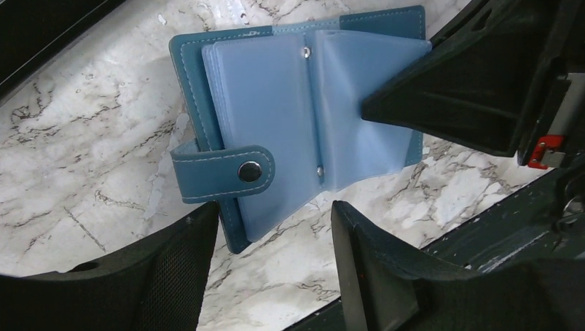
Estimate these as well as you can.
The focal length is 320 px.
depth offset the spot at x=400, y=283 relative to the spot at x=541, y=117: -2.5 inches
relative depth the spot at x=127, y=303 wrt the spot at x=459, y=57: -2.9 inches
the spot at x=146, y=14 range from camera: 5.8 inches
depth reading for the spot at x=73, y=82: 5.7 inches
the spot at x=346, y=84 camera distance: 7.0 inches
